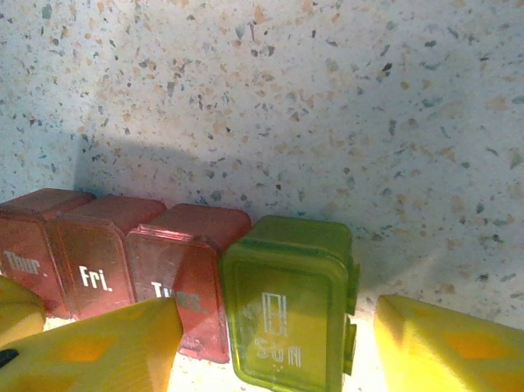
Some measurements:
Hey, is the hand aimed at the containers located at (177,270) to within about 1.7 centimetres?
nope
